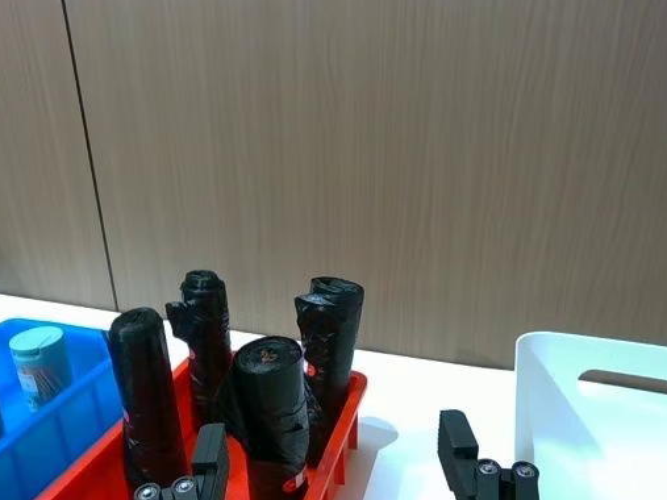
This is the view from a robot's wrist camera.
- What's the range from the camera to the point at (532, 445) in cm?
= 47
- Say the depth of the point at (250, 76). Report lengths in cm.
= 59
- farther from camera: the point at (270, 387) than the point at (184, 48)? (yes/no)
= No.
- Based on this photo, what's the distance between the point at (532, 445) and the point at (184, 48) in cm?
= 56
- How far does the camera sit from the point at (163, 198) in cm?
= 67
